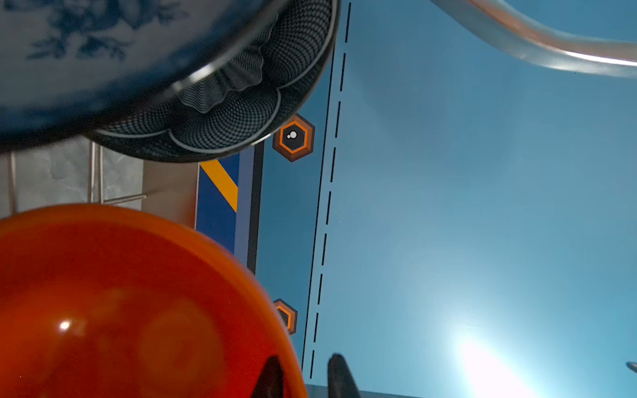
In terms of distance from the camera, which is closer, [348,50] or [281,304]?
[348,50]

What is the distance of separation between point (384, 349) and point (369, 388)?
0.172 feet

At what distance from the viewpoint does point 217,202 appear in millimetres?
344

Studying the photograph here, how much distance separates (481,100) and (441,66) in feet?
0.17

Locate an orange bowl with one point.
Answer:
[87,332]

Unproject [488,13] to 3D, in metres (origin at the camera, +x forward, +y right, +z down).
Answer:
(0.156, 0.083, -0.085)

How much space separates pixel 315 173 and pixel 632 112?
12.45 inches

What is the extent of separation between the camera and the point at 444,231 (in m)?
0.34

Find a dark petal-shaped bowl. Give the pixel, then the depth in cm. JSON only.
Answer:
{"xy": [257, 81], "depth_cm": 14.4}

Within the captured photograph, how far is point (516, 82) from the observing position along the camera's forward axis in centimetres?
31.7

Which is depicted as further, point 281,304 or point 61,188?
point 281,304

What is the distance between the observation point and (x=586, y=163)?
12.88 inches

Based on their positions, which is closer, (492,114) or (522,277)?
(492,114)

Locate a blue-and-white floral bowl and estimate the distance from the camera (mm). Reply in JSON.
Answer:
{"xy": [38, 19], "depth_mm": 67}

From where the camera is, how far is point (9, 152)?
0.05 meters

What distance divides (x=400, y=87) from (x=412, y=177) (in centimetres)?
8.7

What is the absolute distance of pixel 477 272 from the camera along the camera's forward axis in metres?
0.35

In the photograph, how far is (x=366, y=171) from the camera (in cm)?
33.6

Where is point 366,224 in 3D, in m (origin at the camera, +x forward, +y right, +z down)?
(0.345, 0.052, 0.025)

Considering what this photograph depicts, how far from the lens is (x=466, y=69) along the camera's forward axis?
1.038 ft
